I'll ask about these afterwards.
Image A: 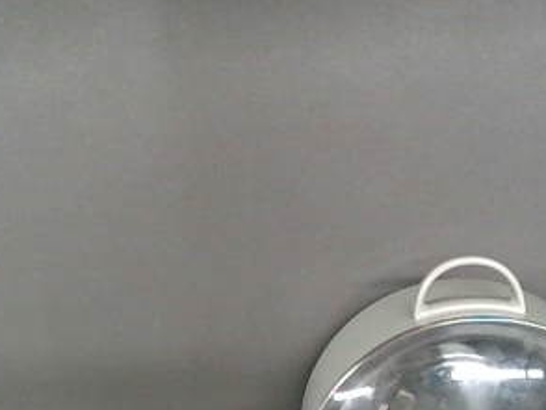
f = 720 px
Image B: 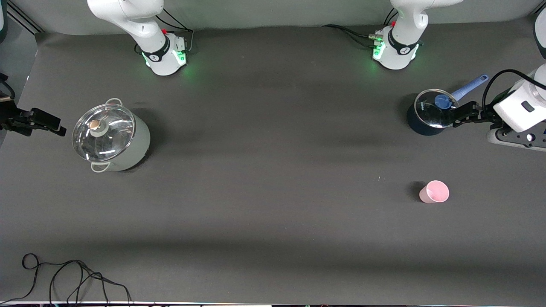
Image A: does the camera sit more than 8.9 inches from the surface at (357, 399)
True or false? True.
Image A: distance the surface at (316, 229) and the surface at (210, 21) 7.1 inches.
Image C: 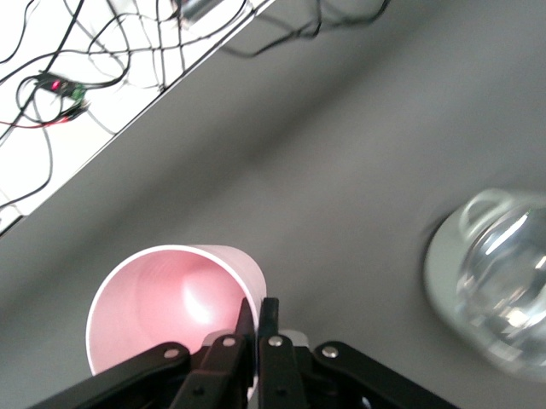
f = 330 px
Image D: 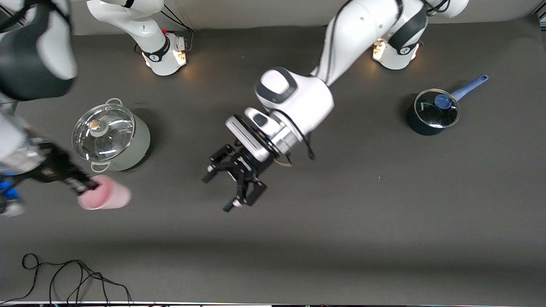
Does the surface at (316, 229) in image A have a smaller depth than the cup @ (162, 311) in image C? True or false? False.
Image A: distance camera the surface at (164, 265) 23.3 inches.
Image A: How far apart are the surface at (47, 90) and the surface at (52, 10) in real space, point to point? 2.4 inches.
